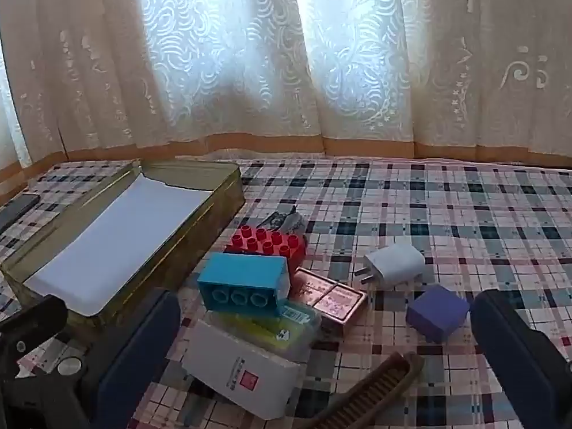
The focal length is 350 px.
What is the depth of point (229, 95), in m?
0.573
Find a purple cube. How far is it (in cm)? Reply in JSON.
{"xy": [436, 311], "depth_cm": 25.9}
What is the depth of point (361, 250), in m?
0.366
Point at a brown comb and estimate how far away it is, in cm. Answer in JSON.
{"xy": [376, 391], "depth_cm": 20.6}
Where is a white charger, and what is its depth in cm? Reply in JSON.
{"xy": [395, 264], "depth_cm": 31.0}
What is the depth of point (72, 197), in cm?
50.6
